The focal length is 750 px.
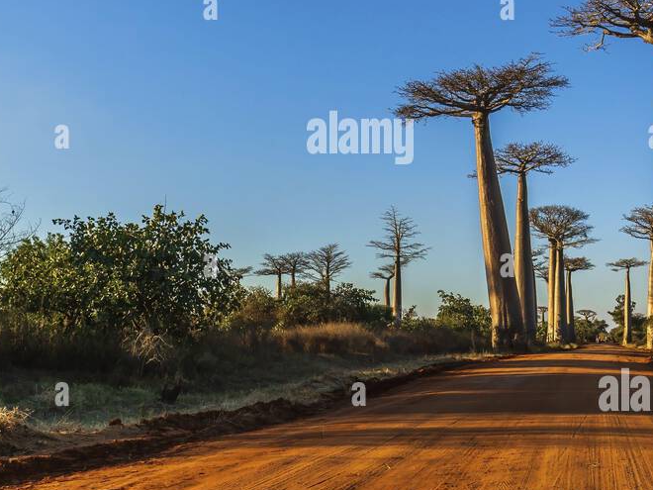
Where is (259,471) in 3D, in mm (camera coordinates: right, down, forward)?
(-496, 1702, 5860)

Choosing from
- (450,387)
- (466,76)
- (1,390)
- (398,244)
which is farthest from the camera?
(398,244)

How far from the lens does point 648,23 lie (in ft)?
75.5

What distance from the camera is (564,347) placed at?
4664 centimetres

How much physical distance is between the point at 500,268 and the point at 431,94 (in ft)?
29.1

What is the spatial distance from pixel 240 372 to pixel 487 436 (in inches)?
391

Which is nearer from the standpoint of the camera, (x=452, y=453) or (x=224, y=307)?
(x=452, y=453)

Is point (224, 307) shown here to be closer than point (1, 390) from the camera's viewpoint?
No

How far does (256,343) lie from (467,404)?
10.6 m

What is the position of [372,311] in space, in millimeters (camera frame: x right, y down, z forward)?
(2448, 3417, 39498)

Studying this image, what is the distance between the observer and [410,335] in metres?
33.2

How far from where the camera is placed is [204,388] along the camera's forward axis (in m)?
14.5

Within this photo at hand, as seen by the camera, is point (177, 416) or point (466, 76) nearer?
point (177, 416)

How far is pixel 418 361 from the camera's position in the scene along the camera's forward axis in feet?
81.5

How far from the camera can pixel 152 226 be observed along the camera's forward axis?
15.1 m

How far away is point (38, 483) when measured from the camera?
18.9ft

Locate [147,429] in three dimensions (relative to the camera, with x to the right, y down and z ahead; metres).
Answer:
(-1.98, 2.04, 8.67)

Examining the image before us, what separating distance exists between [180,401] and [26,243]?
5718 mm

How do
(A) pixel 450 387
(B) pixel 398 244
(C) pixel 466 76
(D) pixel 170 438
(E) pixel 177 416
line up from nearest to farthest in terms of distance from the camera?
(D) pixel 170 438, (E) pixel 177 416, (A) pixel 450 387, (C) pixel 466 76, (B) pixel 398 244

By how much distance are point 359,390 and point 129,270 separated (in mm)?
5005

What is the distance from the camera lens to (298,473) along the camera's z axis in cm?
569

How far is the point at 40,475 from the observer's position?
6.14 meters

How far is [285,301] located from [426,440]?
29.0m
